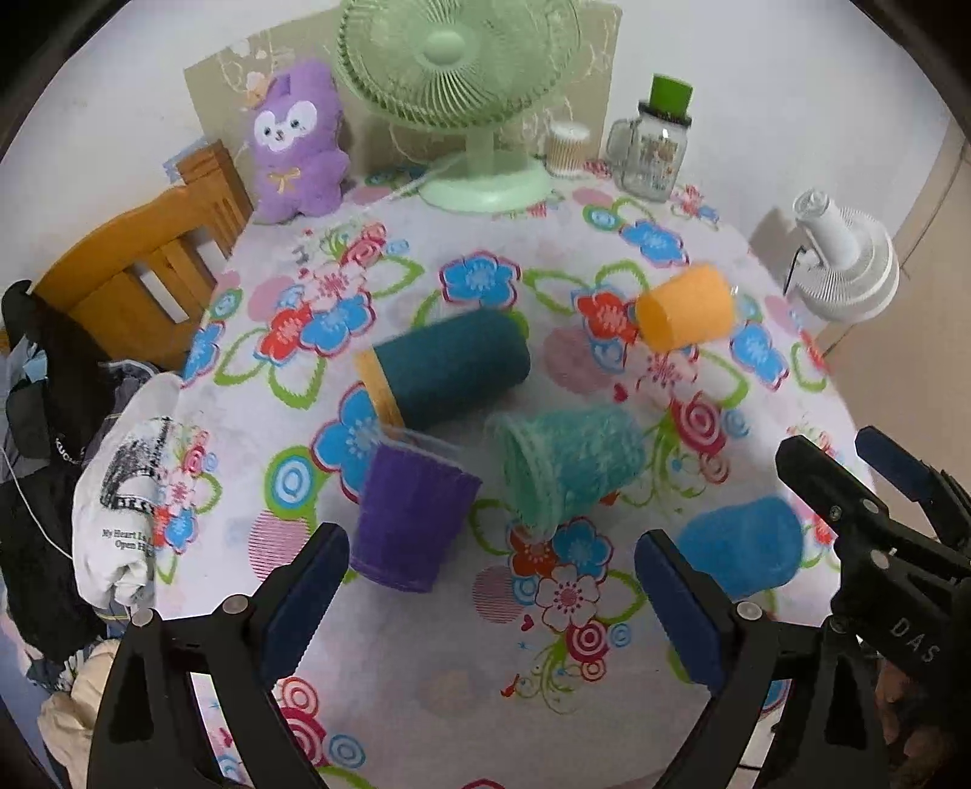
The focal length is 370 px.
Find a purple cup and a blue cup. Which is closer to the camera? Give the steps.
Purple cup: pixel (416, 499), depth ≈ 18.3 cm
Blue cup: pixel (750, 546), depth ≈ 15.4 cm
Comparison: 15.4 < 18.3
Closer to the camera: blue cup
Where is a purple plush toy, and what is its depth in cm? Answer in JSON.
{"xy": [301, 165], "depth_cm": 33.3}
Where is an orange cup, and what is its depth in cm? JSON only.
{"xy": [692, 308], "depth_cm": 25.6}
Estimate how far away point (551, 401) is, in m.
0.277
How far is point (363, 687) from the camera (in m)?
0.187
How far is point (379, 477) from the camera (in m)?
0.189
